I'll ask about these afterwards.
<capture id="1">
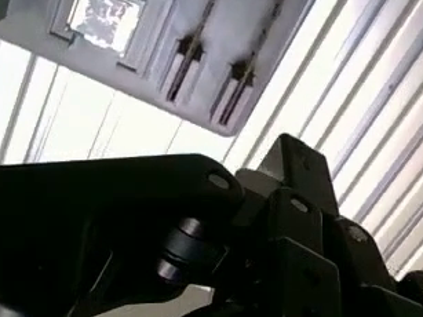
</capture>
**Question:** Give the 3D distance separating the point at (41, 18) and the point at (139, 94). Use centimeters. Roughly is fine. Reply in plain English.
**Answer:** A string stretched from the point at (41, 18) to the point at (139, 94) would measure 7 centimeters.

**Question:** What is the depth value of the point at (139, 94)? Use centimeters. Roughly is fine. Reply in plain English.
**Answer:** The point at (139, 94) sits 36 centimeters from the camera.

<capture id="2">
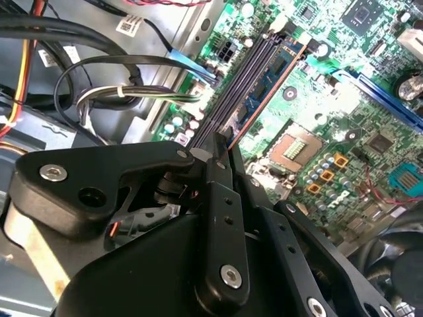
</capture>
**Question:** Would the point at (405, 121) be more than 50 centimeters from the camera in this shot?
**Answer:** no

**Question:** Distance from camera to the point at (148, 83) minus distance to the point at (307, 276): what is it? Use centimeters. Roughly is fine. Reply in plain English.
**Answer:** Subtracting the depth of the point at (307, 276) from that of the point at (148, 83) gives 15 centimeters.

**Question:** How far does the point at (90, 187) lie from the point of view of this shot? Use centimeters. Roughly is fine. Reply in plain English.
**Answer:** The photo places the point at (90, 187) at a depth of 7 centimeters.

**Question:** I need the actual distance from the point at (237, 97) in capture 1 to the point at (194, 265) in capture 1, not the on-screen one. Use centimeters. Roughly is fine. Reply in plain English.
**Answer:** Measured point to point, the point at (237, 97) in capture 1 and the point at (194, 265) in capture 1 are 24 centimeters apart.

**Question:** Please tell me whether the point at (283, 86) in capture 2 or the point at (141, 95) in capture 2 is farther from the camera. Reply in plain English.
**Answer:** Between the point at (141, 95) in capture 2 and the point at (283, 86) in capture 2, the one that lies farther from the camera is the point at (283, 86) in capture 2.

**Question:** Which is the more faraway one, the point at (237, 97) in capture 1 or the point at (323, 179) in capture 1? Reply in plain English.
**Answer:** Ranking the point at (237, 97) in capture 1 and the point at (323, 179) in capture 1 by depth, the farther comes out as the point at (237, 97) in capture 1.

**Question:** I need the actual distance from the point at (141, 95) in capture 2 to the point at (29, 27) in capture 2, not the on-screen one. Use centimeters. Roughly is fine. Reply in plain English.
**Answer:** Taking depth into account, the point at (141, 95) in capture 2 and the point at (29, 27) in capture 2 are 7 centimeters apart.

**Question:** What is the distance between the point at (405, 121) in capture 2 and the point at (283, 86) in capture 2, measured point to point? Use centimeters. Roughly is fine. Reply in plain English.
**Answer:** The vector from the point at (405, 121) in capture 2 to the point at (283, 86) in capture 2 has a length of 11 centimeters.

